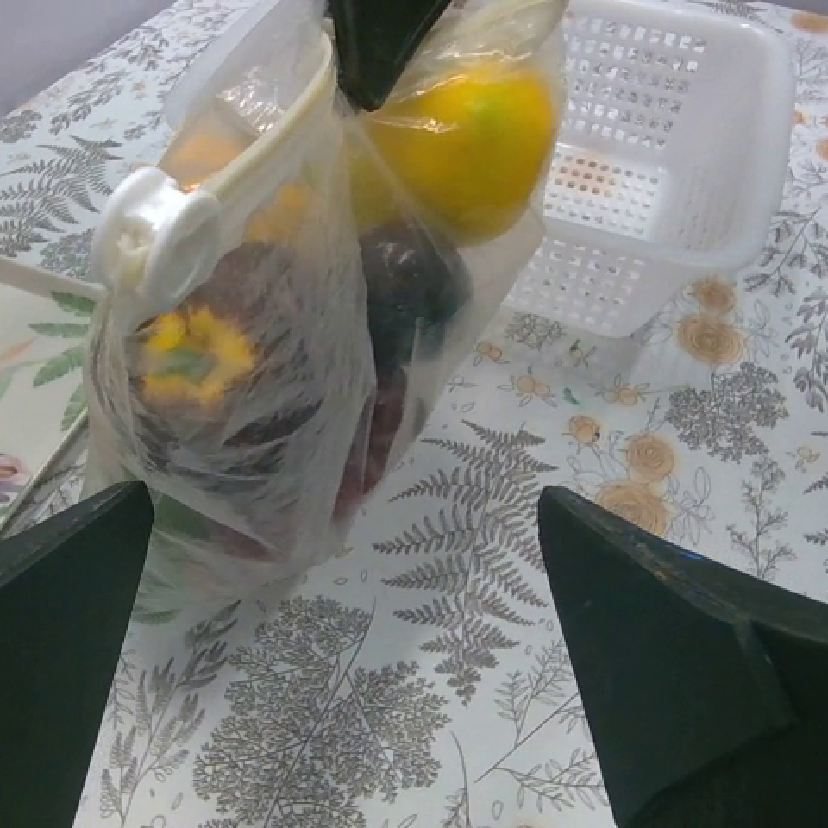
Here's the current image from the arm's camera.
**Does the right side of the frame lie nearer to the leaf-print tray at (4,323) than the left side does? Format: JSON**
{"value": "no"}

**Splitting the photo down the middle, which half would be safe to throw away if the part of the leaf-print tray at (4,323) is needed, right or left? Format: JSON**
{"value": "right"}

